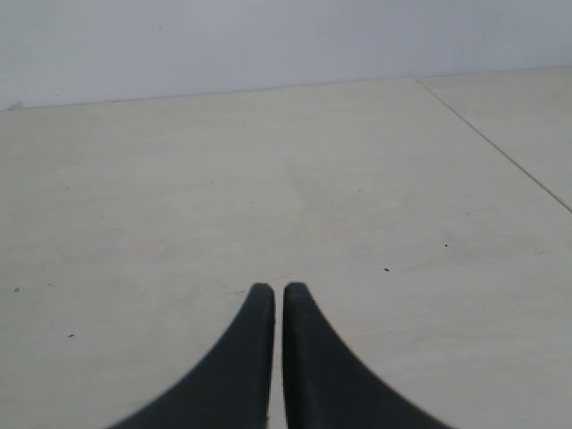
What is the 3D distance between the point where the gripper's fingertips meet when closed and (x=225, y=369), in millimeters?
46

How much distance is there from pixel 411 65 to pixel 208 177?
0.40 m

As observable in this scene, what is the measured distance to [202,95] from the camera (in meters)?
0.66

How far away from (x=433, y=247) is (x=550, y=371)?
12.5cm

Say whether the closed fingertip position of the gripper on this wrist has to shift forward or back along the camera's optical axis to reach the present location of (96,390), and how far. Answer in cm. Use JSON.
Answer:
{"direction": "forward", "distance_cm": 15.6}

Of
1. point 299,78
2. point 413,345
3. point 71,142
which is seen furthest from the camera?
point 299,78

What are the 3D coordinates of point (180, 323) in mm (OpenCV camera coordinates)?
(-74, 91, 316)

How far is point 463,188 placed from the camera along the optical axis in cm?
45.1

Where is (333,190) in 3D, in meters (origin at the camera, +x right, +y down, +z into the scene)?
(0.050, -0.006, 0.450)

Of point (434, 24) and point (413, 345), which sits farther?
point (434, 24)

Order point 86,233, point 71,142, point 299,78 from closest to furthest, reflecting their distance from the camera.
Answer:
point 86,233, point 71,142, point 299,78

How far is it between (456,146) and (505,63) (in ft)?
0.97

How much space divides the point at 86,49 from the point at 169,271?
38.8cm

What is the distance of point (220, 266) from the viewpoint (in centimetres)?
36.2

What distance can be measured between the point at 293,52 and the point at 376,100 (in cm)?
14.0

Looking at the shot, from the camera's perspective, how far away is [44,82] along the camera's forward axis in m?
0.61

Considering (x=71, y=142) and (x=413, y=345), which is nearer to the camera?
(x=413, y=345)

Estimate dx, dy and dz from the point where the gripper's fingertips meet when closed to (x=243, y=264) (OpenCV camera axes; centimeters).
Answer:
(-3.3, 2.5, 24.4)

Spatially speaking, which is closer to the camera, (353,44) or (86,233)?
(86,233)

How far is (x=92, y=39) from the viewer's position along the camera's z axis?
23.13 inches

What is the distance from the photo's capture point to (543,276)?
1.144 ft

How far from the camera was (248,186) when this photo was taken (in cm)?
45.9

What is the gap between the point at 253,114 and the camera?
604mm

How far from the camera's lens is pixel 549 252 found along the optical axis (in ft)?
1.22

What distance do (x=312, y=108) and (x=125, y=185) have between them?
0.28 metres

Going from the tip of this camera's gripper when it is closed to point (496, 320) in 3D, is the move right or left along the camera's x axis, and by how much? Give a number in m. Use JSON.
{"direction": "right", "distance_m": 0.150}

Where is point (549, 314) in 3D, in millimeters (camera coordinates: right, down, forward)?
(189, 84, 318)
